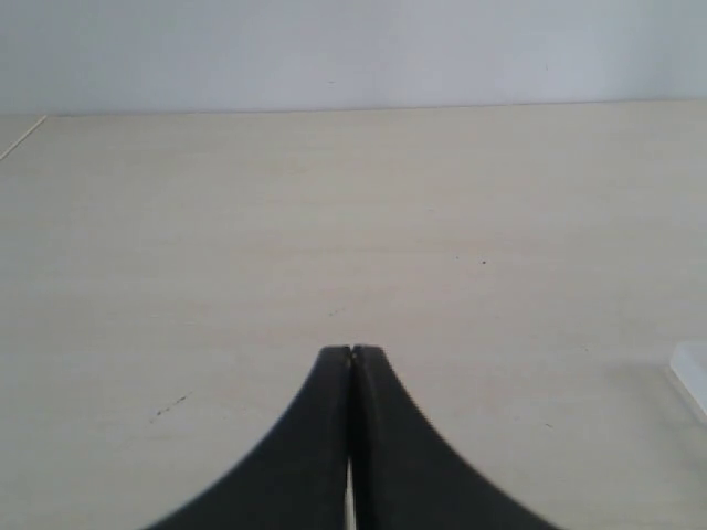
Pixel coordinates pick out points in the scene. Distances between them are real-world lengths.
Operator: Can you estimate how far the spot at pixel [635, 331] is from the spot at pixel [302, 309]?
Robot: Straight line: 22.5 centimetres.
Operator: Camera-to-spot at pixel [646, 496] range?
Robot: Maybe 27.2 centimetres.
Operator: Distance between the spot at pixel [646, 496] and the spot at pixel [681, 278] please
Robot: About 19.1 centimetres apart.
Operator: Which is the more distant of the spot at pixel [302, 309] and the spot at pixel [256, 243]?
Robot: Farther: the spot at pixel [256, 243]
Operator: Measure the straight-line distance from the spot at pixel [167, 225] to the spot at pixel [667, 324].
Robot: Roughly 39.6 centimetres in a straight line.
Operator: Identify whichever of the spot at pixel [167, 225] and the spot at pixel [667, 324] lies farther from the camera.
Robot: The farther one is the spot at pixel [167, 225].
